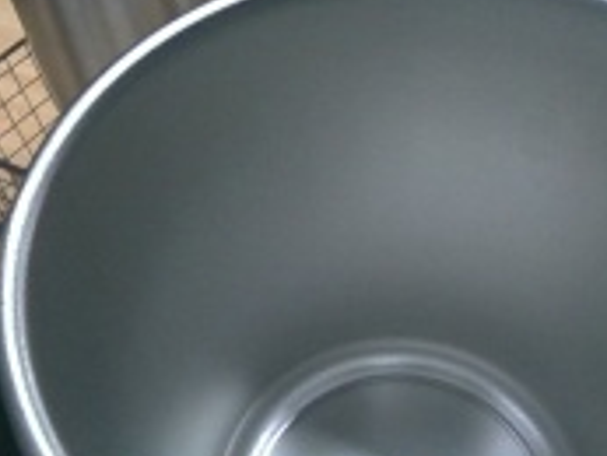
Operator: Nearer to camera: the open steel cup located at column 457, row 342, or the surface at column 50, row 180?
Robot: The surface at column 50, row 180.
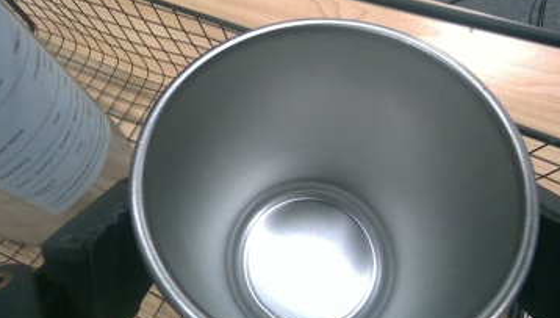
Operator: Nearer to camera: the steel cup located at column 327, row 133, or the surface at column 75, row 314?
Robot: The surface at column 75, row 314.
